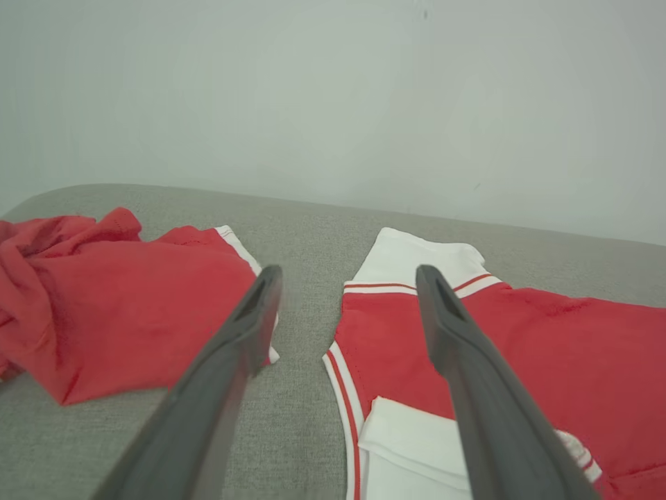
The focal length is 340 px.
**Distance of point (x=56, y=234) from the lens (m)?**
Roughly 0.249 m from the viewpoint.

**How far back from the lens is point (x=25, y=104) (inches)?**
Depth: 19.4 in.

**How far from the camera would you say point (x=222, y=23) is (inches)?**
It's 17.8 in away.

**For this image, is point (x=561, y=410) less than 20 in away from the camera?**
yes

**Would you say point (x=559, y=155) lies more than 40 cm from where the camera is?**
yes

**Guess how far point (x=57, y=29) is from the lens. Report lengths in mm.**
Roughly 443 mm.

